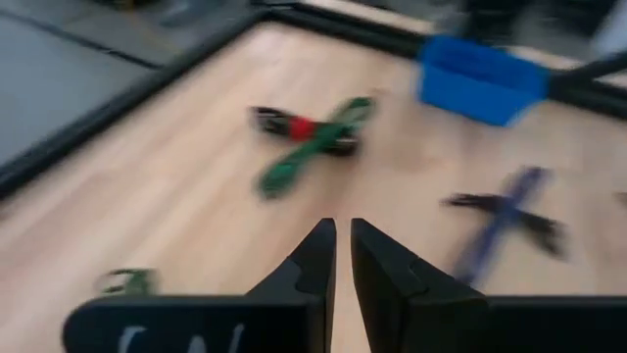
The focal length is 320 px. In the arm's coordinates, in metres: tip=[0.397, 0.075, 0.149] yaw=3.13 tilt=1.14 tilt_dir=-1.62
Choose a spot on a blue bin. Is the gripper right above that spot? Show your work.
Blue bin: pixel (482, 83)
Spot straight below the gripper: below the image
Gap right in the image ≈ 0.200 m
Gap up in the image ≈ 0.293 m
Image right, in the arm's axes = (cos(yaw), sin(yaw)) = (cos(3.13), sin(3.13)) = (-1.000, 0.012)
Image up, in the arm's axes = (-sin(yaw), cos(yaw)) = (-0.012, -1.000)
Move = gap right × image right + gap up × image up = 0.200 × (-1.000, 0.012) + 0.293 × (-0.012, -1.000) = (-0.204, -0.291) m
New position = tip + move = (0.397, 0.075) + (-0.204, -0.291) = (0.193, -0.216) m
Length of the move = √((-0.204)² + (-0.291)²) = 0.355 m
Lined up (within 0.02 m)? 0.355 ≥ 0.02, so no
